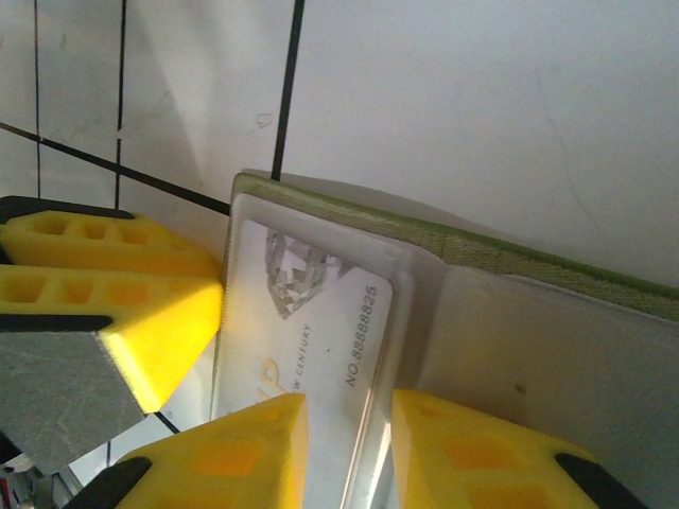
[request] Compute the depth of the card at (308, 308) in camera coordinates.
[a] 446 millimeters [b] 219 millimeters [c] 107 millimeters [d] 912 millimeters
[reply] [c] 107 millimeters
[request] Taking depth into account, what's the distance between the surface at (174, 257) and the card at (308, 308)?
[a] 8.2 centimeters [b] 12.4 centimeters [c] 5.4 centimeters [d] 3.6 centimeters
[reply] [c] 5.4 centimeters
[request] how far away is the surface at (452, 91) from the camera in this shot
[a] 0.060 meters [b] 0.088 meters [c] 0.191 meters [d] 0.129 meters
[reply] [b] 0.088 meters
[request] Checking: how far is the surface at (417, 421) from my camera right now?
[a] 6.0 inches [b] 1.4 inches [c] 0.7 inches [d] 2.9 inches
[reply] [d] 2.9 inches
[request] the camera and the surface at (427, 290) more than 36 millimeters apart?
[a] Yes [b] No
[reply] [a] Yes
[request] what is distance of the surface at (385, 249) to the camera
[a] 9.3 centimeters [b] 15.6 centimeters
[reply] [a] 9.3 centimeters
